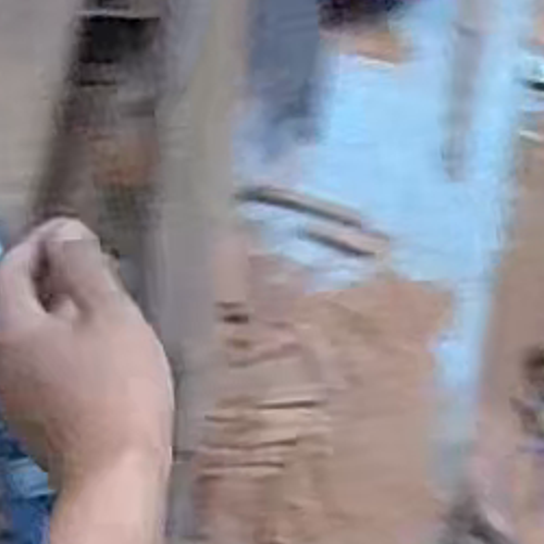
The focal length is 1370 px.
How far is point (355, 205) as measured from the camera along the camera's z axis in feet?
2.72

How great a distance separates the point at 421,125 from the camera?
2.666 feet

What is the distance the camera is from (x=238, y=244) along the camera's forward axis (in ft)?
2.68

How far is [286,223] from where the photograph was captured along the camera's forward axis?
2.736 feet

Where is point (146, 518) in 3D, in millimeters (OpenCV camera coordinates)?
(-51, 100, 555)

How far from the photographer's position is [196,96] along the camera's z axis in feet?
2.43

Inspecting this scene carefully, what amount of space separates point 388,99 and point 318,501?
0.807 ft

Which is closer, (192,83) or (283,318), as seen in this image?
(192,83)

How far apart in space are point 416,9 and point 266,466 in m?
0.28

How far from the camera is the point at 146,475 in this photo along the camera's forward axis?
0.56 meters

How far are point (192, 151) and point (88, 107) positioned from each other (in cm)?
9.0

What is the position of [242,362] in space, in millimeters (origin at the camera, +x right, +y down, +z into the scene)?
(-18, 54, 817)

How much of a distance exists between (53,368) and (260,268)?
27.2cm

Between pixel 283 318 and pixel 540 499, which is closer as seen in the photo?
pixel 283 318

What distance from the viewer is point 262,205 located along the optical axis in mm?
834

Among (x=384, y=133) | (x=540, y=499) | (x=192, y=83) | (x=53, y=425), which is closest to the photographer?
(x=53, y=425)

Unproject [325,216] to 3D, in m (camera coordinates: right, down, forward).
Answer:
(0.032, -0.034, 0.831)

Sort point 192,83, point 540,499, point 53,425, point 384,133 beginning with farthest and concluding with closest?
1. point 540,499
2. point 384,133
3. point 192,83
4. point 53,425

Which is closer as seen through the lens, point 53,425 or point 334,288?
point 53,425

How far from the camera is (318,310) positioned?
83.1cm

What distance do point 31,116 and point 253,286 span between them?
0.549 ft

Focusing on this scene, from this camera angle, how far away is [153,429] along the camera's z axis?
1.884 ft

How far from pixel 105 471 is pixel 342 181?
328mm
